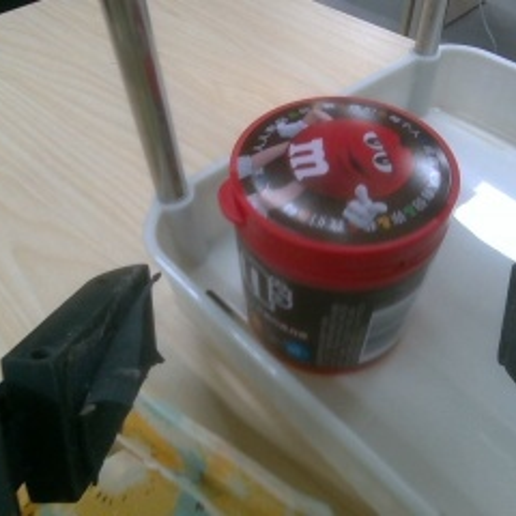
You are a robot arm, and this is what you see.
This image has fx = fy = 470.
- Would the red lid make it through a 100 millimetres-wide passage?
A: Yes
B: No
- A
